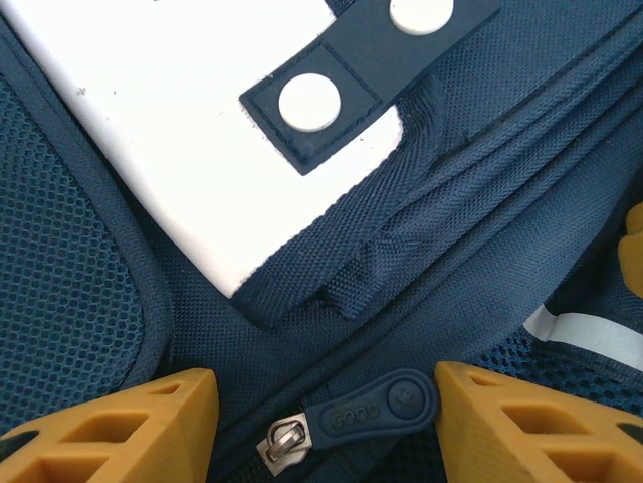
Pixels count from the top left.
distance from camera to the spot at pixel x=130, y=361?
87 mm.
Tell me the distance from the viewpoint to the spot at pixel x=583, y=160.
109 mm.
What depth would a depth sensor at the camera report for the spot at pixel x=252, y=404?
99 mm.
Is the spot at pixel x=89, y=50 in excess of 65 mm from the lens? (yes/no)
Yes.
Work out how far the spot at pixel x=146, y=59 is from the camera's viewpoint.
96 mm.
